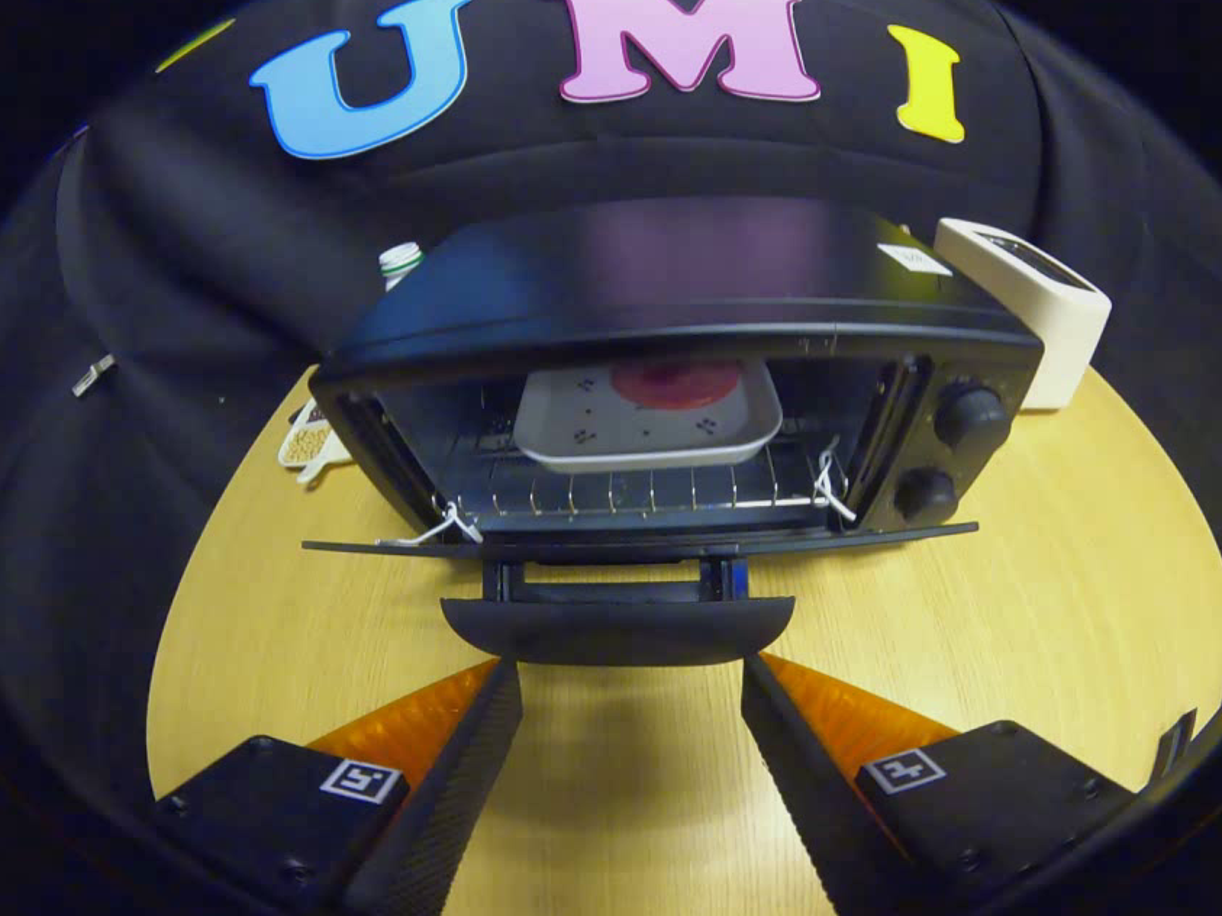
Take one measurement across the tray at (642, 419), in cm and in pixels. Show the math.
Actual size ≈ 15.4 cm
Edge pixels: (515, 422), (780, 408)
Size in the image = √((780 − 515)² + (422 − 408)²) = 265 px
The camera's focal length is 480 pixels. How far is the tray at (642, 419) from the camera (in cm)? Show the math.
Distance from the camera = focal length × actual size ÷ size in the image = 480 × 15.4 ÷ 265 = 27.9 cm
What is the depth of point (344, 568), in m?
0.315
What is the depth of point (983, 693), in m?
0.193
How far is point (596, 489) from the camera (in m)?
0.267
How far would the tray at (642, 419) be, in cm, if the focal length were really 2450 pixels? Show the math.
Distance from the camera = focal length × actual size ÷ size in the image = 2450 × 15.4 ÷ 265 = 142.4 cm
